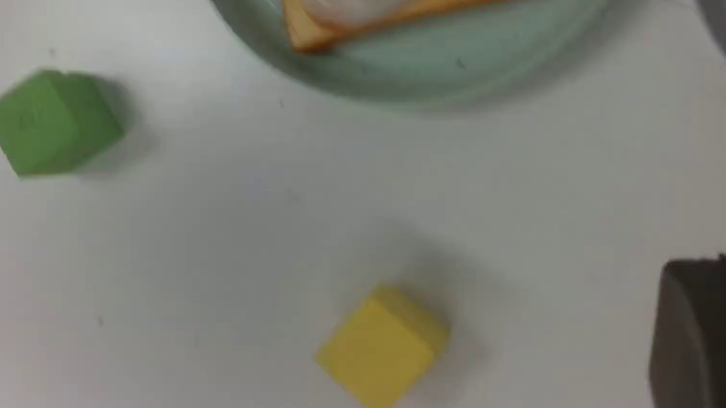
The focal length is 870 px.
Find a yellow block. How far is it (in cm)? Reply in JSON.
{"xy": [380, 351], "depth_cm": 32.9}
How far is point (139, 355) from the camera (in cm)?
38.7
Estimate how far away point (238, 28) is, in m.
0.36
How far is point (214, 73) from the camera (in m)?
0.38
